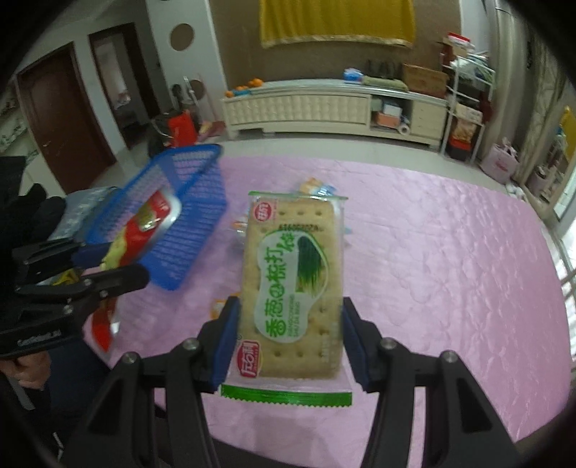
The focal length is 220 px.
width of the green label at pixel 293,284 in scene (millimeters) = 33
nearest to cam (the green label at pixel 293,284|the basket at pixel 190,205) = green label
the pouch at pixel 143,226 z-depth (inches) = 4.5
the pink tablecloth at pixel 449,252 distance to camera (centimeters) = 30.0
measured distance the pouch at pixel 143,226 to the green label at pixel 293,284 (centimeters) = 9.6
